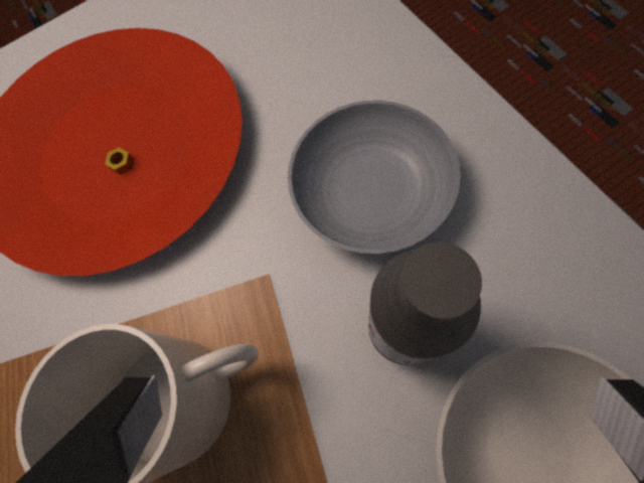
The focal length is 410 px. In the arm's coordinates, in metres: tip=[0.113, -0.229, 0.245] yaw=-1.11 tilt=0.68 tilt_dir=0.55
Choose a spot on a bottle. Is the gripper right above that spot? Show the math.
Bottle: at (431, 297)
Going straight down, the gripper lands at: (368, 385)
Offset right in the image: about 0.023 m
Offset up in the image: about 0.033 m
Image right, in the arm's axes = (cos(yaw), sin(yaw)) = (cos(-1.11), sin(-1.11)) = (0.445, -0.896)
Image up, in the arm's axes = (-sin(yaw), cos(yaw)) = (0.896, 0.445)
Move = offset right * image right + offset up * image up = 0.023 * (0.445, -0.896) + 0.033 * (0.896, 0.445) = (0.040, -0.006) m
Target = tip + move = (0.113, -0.229) + (0.040, -0.006) = (0.153, -0.235) m
Distance to move = sqrt(0.040^2 + (-0.006)^2) = 0.040 m
Lined up (within 0.02 m)? 0.040 >= 0.02, so no
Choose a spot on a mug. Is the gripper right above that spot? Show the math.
Mug: at (115, 359)
Going straight down, the gripper lands at: (368, 385)
Offset right in the image: about -0.174 m
Offset up in the image: about 0.017 m
Image right, in the arm's axes = (cos(yaw), sin(yaw)) = (cos(-1.11), sin(-1.11)) = (0.445, -0.896)
Image up, in the arm's axes = (-sin(yaw), cos(yaw)) = (0.896, 0.445)
Move = offset right * image right + offset up * image up = -0.174 * (0.445, -0.896) + 0.017 * (0.896, 0.445) = (-0.062, 0.163) m
Target = tip + move = (0.113, -0.229) + (-0.062, 0.163) = (0.051, -0.066) m
Distance to move = sqrt((-0.062)^2 + 0.163^2) = 0.174 m
Lined up (within 0.02 m)? 0.174 >= 0.02, so no
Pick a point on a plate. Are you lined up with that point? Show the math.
Plate: at (98, 116)
Going straight down, the gripper lands at: (368, 385)
Offset right in the image: about -0.246 m
Offset up in the image: about 0.240 m
Image right, in the arm's axes = (cos(yaw), sin(yaw)) = (cos(-1.11), sin(-1.11)) = (0.445, -0.896)
Image up, in the arm's axes = (-sin(yaw), cos(yaw)) = (0.896, 0.445)
Move = offset right * image right + offset up * image up = -0.246 * (0.445, -0.896) + 0.240 * (0.896, 0.445) = (0.106, 0.327) m
Target = tip + move = (0.113, -0.229) + (0.106, 0.327) = (0.219, 0.098) m
Distance to move = sqrt(0.106^2 + 0.327^2) = 0.344 m
Lined up (within 0.02 m)? 0.344 >= 0.02, so no
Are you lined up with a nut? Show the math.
Nut: at (116, 157)
Going straight down, the gripper lands at: (368, 385)
Offset right in the image: about -0.217 m
Offset up in the image: about 0.191 m
Image right, in the arm's axes = (cos(yaw), sin(yaw)) = (cos(-1.11), sin(-1.11)) = (0.445, -0.896)
Image up, in the arm's axes = (-sin(yaw), cos(yaw)) = (0.896, 0.445)
Move = offset right * image right + offset up * image up = -0.217 * (0.445, -0.896) + 0.191 * (0.896, 0.445) = (0.075, 0.279) m
Target = tip + move = (0.113, -0.229) + (0.075, 0.279) = (0.188, 0.050) m
Distance to move = sqrt(0.075^2 + 0.279^2) = 0.289 m
Lined up (within 0.02 m)? 0.289 >= 0.02, so no
